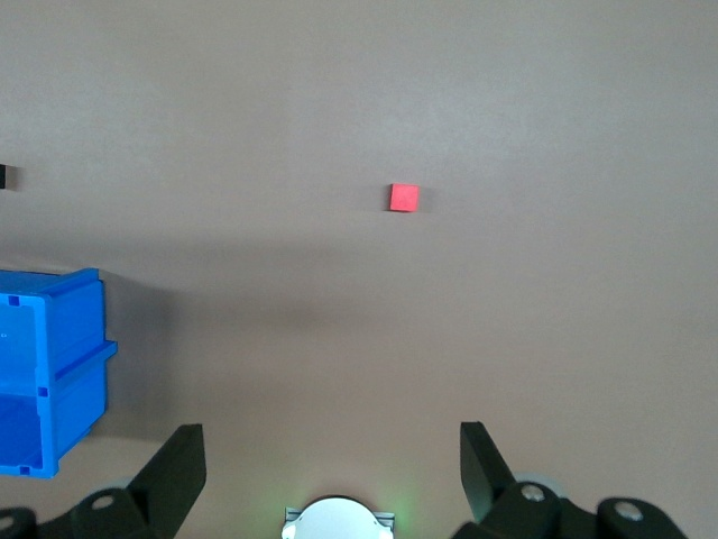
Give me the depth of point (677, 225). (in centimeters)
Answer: 61.9 cm
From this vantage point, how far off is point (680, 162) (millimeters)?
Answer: 600 mm
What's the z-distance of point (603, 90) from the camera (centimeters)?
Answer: 58.3 cm
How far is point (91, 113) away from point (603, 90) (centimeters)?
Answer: 71.3 cm
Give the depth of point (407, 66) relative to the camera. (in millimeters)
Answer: 585 mm
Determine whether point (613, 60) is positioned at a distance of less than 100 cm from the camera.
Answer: yes
